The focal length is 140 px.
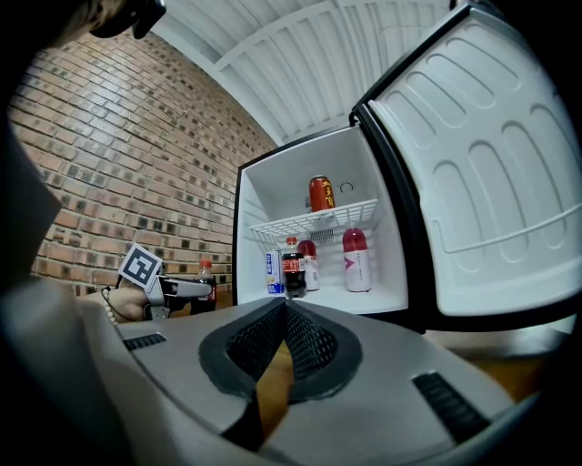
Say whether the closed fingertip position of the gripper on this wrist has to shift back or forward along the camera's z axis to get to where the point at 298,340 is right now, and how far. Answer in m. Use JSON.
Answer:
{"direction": "back", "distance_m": 0.026}

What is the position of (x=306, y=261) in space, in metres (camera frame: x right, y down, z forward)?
(0.048, 0.096, 0.416)

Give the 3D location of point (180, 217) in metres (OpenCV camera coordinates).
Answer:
(-0.551, -0.062, 0.575)

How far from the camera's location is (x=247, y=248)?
0.388m

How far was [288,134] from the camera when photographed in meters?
1.895

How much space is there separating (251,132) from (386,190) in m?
1.408

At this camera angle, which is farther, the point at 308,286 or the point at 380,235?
the point at 308,286

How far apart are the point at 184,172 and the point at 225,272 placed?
2.028ft

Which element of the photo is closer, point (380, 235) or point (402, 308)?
point (402, 308)

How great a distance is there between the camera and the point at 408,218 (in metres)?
0.166

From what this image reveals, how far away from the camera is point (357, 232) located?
0.345 m

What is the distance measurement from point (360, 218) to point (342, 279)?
0.199 m

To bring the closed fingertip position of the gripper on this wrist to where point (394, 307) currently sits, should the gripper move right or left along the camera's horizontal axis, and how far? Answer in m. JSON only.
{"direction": "right", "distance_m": 0.188}

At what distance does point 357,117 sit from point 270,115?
72.27 inches

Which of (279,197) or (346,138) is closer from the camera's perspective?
(346,138)

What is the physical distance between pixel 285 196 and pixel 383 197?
0.396 m

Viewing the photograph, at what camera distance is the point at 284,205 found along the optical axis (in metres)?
0.576

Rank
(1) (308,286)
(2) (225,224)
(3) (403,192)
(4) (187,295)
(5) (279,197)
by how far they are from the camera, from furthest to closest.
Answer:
(2) (225,224) → (5) (279,197) → (1) (308,286) → (4) (187,295) → (3) (403,192)

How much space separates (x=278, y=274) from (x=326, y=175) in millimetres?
371

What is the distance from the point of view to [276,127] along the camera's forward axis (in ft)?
5.476

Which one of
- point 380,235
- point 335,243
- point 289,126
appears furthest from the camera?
point 289,126

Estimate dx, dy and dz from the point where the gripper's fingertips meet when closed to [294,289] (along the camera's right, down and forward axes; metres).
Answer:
(0.014, 0.099, 0.229)

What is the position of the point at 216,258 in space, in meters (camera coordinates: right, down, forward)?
(-0.426, 0.163, 0.724)

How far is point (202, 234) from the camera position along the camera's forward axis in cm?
67.0

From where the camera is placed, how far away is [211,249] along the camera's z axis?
2.309ft

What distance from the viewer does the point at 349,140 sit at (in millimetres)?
321

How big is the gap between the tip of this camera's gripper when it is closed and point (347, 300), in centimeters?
23.7
